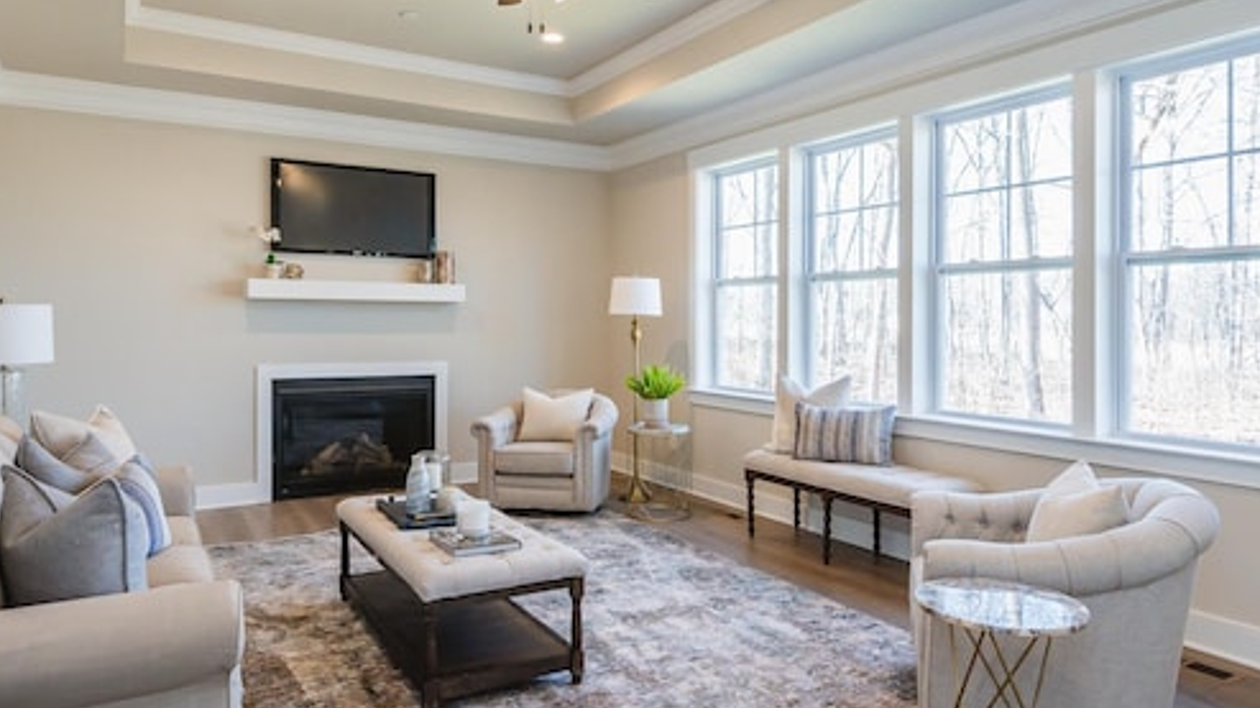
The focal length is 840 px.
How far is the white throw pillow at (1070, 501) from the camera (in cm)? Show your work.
Opposite edges: (1030, 516), (1127, 515)
True size ≈ 29.9 cm
Apparent size = sqrt((1127 - 1030)^2 + (516 - 515)^2) = 97 px
Depth = focal length * true size / apparent size = 840 * 29.9 / 97 = 258.9 cm
